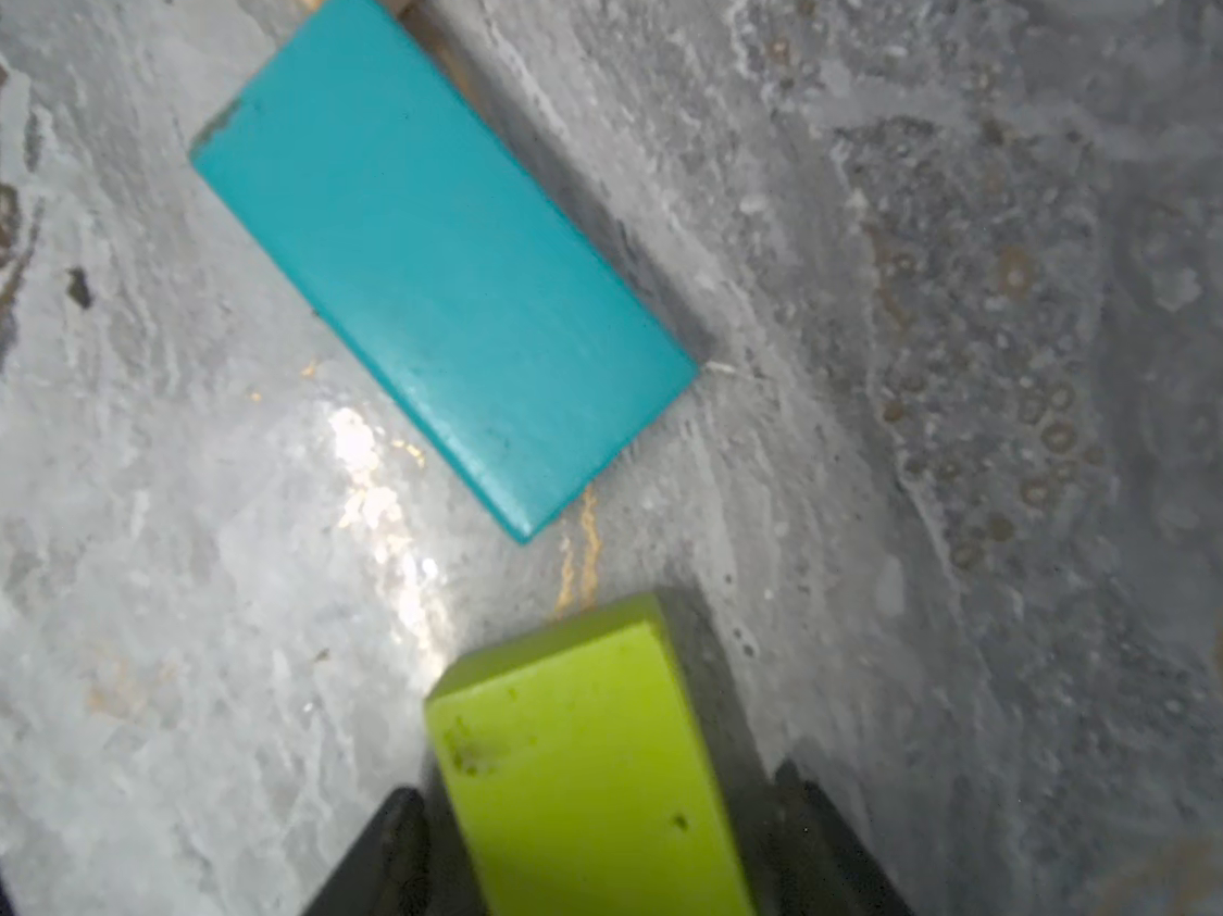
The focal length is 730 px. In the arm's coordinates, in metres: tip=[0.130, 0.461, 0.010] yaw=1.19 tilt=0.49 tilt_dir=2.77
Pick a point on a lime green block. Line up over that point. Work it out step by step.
Lime green block: at (558, 716)
Spot straight below the gripper: (613, 830)
Offset right in the image ≈ -0.006 m
Offset up in the image ≈ 0.019 m
Image right, in the arm's axes = (cos(yaw), sin(yaw)) = (cos(1.19), sin(1.19)) = (0.372, 0.928)
Image up, in the arm's axes = (-sin(yaw), cos(yaw)) = (-0.928, 0.372)
Move = offset right · image right + offset up · image up = -0.006 · (0.372, 0.928) + 0.019 · (-0.928, 0.372) = (-0.020, 0.001) m
Goal = tip + move = (0.130, 0.461) + (-0.020, 0.001) = (0.110, 0.462) m
Distance to move = √((-0.020)² + 0.001²) = 0.02002 m
Lined up already (within 0.02 m)? 0.02002 ≥ 0.02, so no
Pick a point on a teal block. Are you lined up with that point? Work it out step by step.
Teal block: at (391, 204)
Spot straight below the gripper: (613, 830)
Offset right in the image ≈ -0.026 m
Offset up in the image ≈ 0.073 m
Image right, in the arm's axes = (cos(yaw), sin(yaw)) = (cos(1.19), sin(1.19)) = (0.372, 0.928)
Image up, in the arm's axes = (-sin(yaw), cos(yaw)) = (-0.928, 0.372)
Move = offset right · image right + offset up · image up = -0.026 · (0.372, 0.928) + 0.073 · (-0.928, 0.372) = (-0.077, 0.003) m
Goal = tip + move = (0.130, 0.461) + (-0.077, 0.003) = (0.053, 0.464) m
Distance to move = √((-0.077)² + 0.003²) = 0.077 m
Lined up (within 0.02 m)? 0.077 ≥ 0.02, so no
